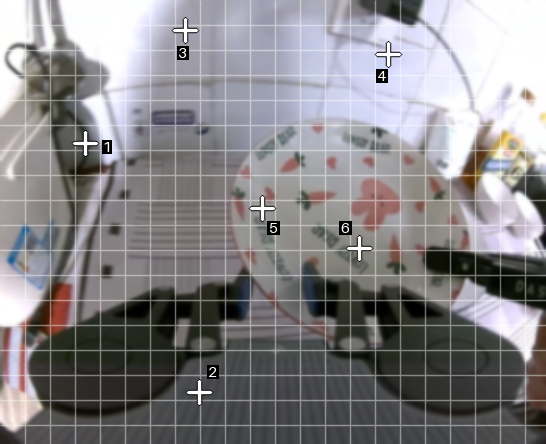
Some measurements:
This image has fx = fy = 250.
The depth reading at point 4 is 0.276 m.
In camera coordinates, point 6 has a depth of 0.181 m.
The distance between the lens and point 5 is 0.184 m.
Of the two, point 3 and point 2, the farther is point 3.
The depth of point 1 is 0.308 m.
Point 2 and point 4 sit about 0.386 m from each other.
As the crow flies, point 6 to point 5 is 0.079 m.
